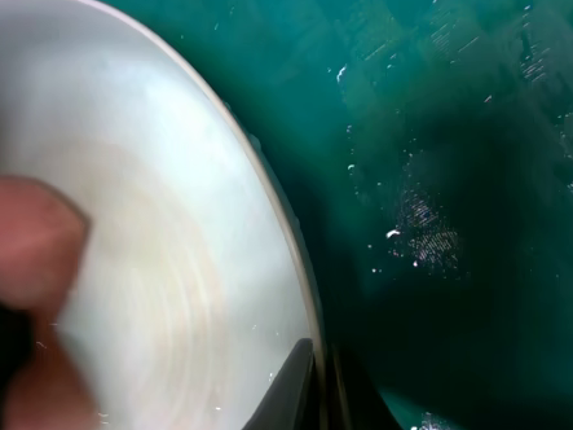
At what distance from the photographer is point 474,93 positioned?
0.274ft

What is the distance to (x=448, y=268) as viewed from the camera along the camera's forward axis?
0.292 feet

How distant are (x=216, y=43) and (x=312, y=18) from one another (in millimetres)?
27

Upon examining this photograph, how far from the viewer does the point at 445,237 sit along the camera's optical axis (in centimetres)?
8.9

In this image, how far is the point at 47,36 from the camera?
130 millimetres

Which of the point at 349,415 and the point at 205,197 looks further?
the point at 205,197

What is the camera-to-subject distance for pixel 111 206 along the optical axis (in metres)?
0.13

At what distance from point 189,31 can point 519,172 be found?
0.292 ft

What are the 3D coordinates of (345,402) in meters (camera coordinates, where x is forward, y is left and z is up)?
(0.065, -0.009, -0.029)

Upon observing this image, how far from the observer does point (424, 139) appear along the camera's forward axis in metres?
0.09

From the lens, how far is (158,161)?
0.12 m

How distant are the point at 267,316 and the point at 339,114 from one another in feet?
0.18

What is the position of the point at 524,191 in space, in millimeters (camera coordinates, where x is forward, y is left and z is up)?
(81, -48, 5)

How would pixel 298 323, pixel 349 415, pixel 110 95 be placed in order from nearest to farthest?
pixel 349 415, pixel 298 323, pixel 110 95

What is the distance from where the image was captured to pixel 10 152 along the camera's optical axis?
15.1 cm

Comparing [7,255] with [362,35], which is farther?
[7,255]
